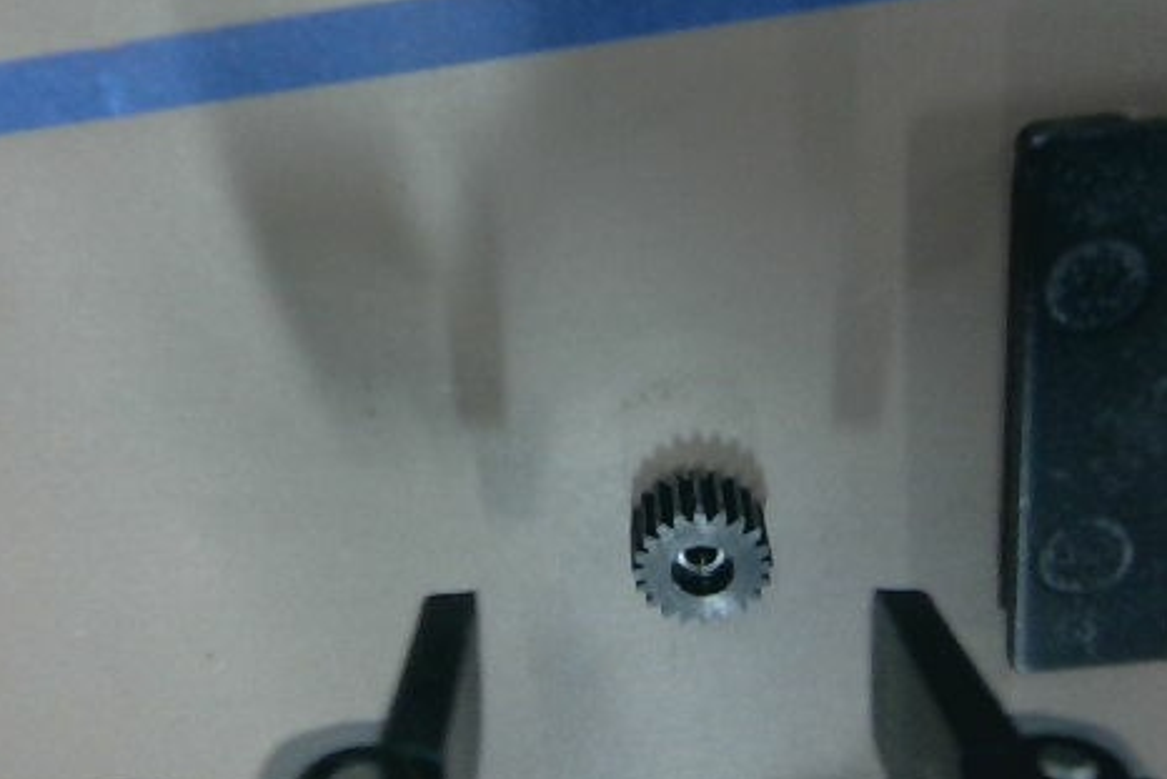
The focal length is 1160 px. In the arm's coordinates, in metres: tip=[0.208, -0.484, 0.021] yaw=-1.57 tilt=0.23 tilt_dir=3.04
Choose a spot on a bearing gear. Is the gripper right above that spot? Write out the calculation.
Bearing gear: pixel (702, 539)
Spot straight below the gripper: (666, 566)
Error right in the image ≈ 0.005 m
Error up in the image ≈ 0.005 m
Image right, in the arm's axes = (cos(yaw), sin(yaw)) = (cos(-1.57), sin(-1.57)) = (0.001, -1.000)
Image up, in the arm's axes = (-sin(yaw), cos(yaw)) = (1.000, 0.001)
Move = error right × image right + error up × image up = 0.005 × (0.001, -1.000) + 0.005 × (1.000, 0.001) = (0.005, -0.005) m
New position = tip + move = (0.208, -0.484) + (0.005, -0.005) = (0.213, -0.489) m
Distance to move = √(0.005² + (-0.005)²) = 0.007 m
Lined up (within 0.02 m)? 0.007 < 0.02, so yes
